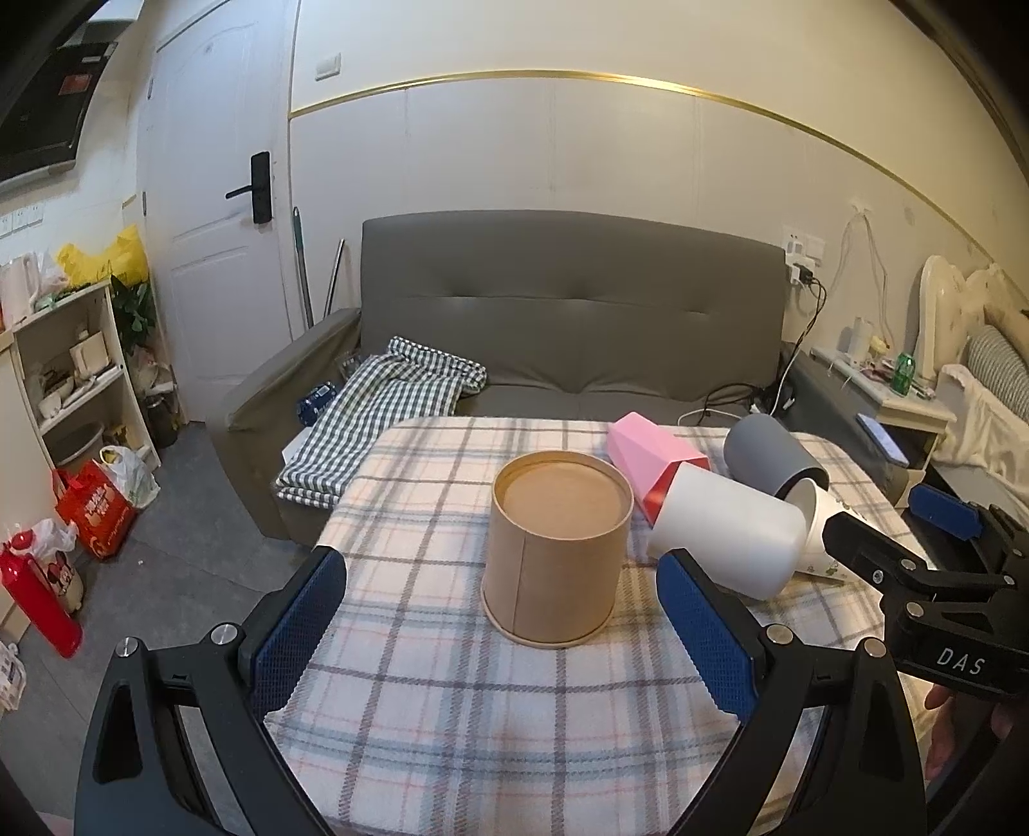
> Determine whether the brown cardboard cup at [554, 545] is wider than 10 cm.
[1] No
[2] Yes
[1] No
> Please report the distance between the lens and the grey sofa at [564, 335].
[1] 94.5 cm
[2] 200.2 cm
[1] 94.5 cm
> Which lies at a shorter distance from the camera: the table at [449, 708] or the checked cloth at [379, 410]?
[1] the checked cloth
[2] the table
[2] the table
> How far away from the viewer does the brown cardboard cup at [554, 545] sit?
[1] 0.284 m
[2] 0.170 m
[2] 0.170 m
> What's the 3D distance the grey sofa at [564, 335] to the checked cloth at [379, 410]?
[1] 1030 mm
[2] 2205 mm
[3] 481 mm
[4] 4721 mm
[3] 481 mm
